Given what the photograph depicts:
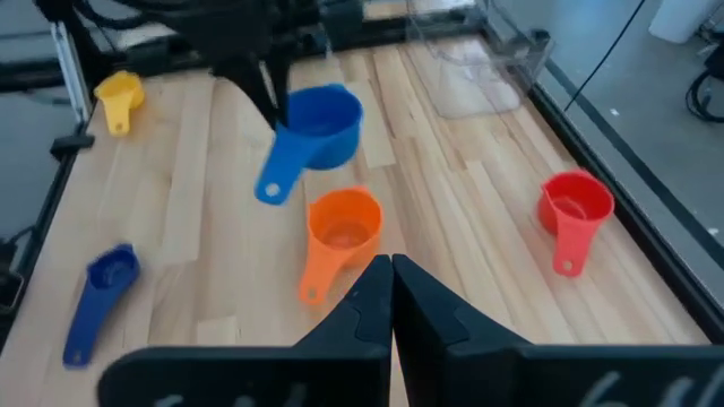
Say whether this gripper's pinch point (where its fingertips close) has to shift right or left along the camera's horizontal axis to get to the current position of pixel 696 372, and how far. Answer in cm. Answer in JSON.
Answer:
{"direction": "right", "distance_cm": 2.3}

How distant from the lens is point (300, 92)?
0.335m

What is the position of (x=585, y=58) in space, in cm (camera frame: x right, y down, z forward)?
(133.8, -87.6, 216.1)

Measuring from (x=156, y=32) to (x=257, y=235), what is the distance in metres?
0.556

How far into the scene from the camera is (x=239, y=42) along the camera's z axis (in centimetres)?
23.7

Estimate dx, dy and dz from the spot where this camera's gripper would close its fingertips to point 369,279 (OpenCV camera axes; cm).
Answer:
(-0.8, -0.1, -2.3)

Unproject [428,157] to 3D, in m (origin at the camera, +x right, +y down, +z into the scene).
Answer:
(0.100, -0.071, 0.537)

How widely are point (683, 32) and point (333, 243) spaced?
2846 mm

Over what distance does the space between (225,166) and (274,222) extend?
0.427ft

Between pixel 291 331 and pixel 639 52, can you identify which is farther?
pixel 639 52

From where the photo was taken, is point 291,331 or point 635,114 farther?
point 635,114

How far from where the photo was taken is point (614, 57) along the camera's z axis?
2.161 meters

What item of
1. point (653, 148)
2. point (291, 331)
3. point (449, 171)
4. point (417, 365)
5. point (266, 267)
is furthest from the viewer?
point (653, 148)

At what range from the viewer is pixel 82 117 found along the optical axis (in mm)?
601

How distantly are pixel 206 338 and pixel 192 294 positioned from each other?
0.057m

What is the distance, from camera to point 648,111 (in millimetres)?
1860

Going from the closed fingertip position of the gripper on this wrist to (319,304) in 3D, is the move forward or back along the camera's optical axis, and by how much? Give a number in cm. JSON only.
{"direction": "forward", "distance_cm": 29.8}

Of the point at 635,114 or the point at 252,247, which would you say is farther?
the point at 635,114

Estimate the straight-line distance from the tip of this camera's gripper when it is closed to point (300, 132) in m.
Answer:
0.265

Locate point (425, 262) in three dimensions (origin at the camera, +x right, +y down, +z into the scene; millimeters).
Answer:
(79, 67, 437)

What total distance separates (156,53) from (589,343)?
80.5cm

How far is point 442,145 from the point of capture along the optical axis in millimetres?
553

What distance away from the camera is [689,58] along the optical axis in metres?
2.117

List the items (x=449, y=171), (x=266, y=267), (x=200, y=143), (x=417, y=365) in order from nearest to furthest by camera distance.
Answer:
(x=417, y=365), (x=266, y=267), (x=449, y=171), (x=200, y=143)

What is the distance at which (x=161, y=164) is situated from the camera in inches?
21.21

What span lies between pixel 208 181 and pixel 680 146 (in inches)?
82.57

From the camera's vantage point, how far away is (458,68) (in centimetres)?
50.7
